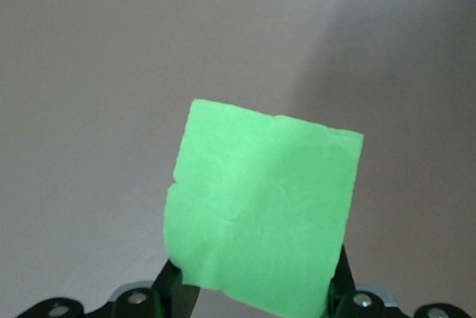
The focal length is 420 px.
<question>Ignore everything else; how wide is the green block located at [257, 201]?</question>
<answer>Around 57 millimeters</answer>
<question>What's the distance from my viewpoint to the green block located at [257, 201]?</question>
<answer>Around 130 millimeters</answer>
